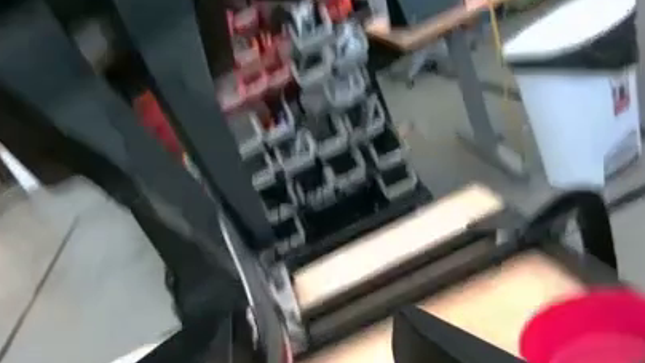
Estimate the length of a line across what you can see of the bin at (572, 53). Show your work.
Real span ≈ 39.4 cm
Edges: (519, 88), (635, 85)
Span in pixels = √((635 - 519)² + (88 - 85)²) = 116 px
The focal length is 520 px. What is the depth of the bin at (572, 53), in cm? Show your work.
Depth = focal length · real span / span in pixels = 520 · 39.4 / 116 = 176.6 cm
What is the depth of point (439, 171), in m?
2.600
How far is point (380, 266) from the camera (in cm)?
68.3
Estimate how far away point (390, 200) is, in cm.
226.3
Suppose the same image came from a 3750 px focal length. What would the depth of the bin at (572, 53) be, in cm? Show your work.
Depth = focal length · real span / span in pixels = 3750 · 39.4 / 116 = 1273.7 cm
